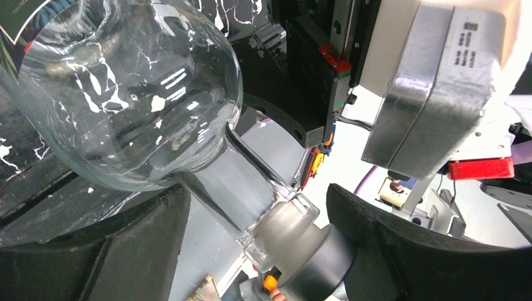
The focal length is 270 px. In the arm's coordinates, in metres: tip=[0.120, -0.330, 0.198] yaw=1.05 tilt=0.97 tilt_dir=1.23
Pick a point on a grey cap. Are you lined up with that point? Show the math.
Grey cap: pixel (292, 229)
Going straight down, the gripper lands at: (78, 90)
Offset right in the image ≈ -0.026 m (as if seen from straight overhead; perspective puts the point's pixel right of the landing spot)
Offset up in the image ≈ 0.021 m (as if seen from straight overhead; perspective puts the point's pixel below the landing spot)
Image right, in the arm's axes = (cos(yaw), sin(yaw)) = (cos(1.05), sin(1.05)) = (0.498, 0.867)
Image up, in the arm's axes = (-sin(yaw), cos(yaw)) = (-0.867, 0.498)
Move = offset right × image right + offset up × image up = -0.026 × (0.498, 0.867) + 0.021 × (-0.867, 0.498) = (-0.031, -0.012) m
Target = tip + move = (0.120, -0.330) + (-0.031, -0.012) = (0.089, -0.342) m
Distance to move = √((-0.031)² + (-0.012)²) = 0.033 m
Lined up (within 0.02 m)? 0.033 ≥ 0.02, so no
